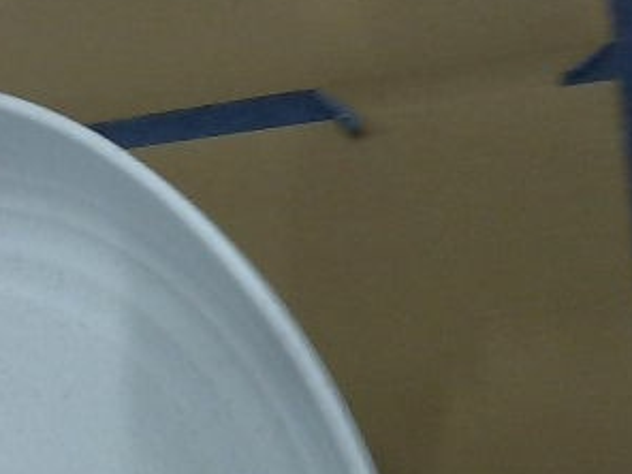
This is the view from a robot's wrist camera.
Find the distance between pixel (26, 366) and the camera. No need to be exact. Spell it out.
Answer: twenty centimetres
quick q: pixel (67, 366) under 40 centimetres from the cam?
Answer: yes
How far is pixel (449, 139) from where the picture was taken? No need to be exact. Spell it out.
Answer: twenty-seven centimetres
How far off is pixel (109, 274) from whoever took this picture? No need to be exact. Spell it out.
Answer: twenty centimetres
